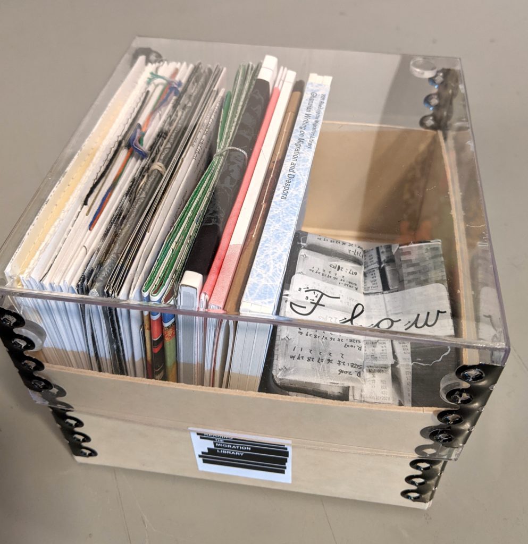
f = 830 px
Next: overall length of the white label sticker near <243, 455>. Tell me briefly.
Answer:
About 7.7 centimetres.
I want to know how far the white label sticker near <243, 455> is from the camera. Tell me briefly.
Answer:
I'd say 64.2 centimetres.
